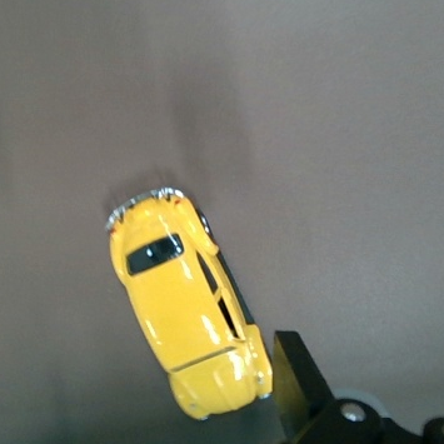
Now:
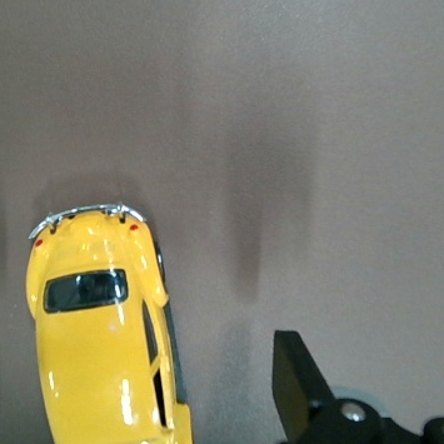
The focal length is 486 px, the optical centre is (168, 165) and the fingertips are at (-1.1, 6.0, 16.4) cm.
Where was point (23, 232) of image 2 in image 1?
[98, 226]
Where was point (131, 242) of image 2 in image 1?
[178, 213]
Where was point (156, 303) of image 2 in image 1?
[209, 253]
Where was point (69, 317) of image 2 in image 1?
[147, 275]
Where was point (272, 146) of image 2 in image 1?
[267, 114]
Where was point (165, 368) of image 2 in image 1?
[227, 297]
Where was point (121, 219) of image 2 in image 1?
[167, 199]
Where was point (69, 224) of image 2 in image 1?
[131, 213]
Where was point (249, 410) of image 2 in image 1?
[305, 321]
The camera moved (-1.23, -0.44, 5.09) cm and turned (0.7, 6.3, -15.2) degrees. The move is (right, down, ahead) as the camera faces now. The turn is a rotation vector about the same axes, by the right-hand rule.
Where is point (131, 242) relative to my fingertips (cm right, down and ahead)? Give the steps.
In image 1: (178, 213)
Lens distortion: small
Corrected for the turn = (178, 213) rotated by (-0.7, -6.3, 15.2) degrees = (111, 213)
Parallax in y = 213 - 242 = -29 px
Pixels from centre = 213 - 165 = 48 px
Depth = (focal length × move down - pixels from centre × move ahead) / parallax = (486 × (-0.44) - 48 × 5.09) / (-29) = (-213.84 - 244.32) / (-29) = -458.16 / (-29) = 15.8 cm
Right of the camera = (x - centre x) × depth / focal length = (131 - 168) × 15.8 / 486 = -1.2 cm
Down from the camera = (y - centre y) × depth / focal length = (242 - 165) × 15.8 / 486 = 2.5 cm
Offset = (right, down, depth) - fingertips = (-1.2, 2.5, 15.8) - (-1.1, 6.0, 16.4) = (-0.1, -3.5, -0.6) cm
Would the fingertips close on that exact spot? no
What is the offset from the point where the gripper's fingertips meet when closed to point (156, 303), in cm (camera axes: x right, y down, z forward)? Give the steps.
In image 1: (209, 253)
Lens distortion: small
Corrected for the turn = (209, 253) rotated by (-0.7, -6.3, 15.2) degrees = (131, 260)
Parallax in y = 260 - 303 = -43 px
Pixels from centre = 260 - 165 = 95 px
Depth = (focal length × move down - pixels from centre × move ahead) / parallax = (486 × (-0.44) - 95 × 5.09) / (-43) = (-213.84 - 483.55) / (-43) = -697.39 / (-43) = 16.2 cm
Right of the camera = (x - centre x) × depth / focal length = (156 - 168) × 16.2 / 486 = -0.4 cm
Down from the camera = (y - centre y) × depth / focal length = (303 - 165) × 16.2 / 486 = 4.6 cm
Offset = (right, down, depth) - fingertips = (-0.4, 4.6, 16.2) - (-1.1, 6.0, 16.4) = (0.7, -1.4, -0.2) cm
Would the fingertips close on that exact spot? maybe
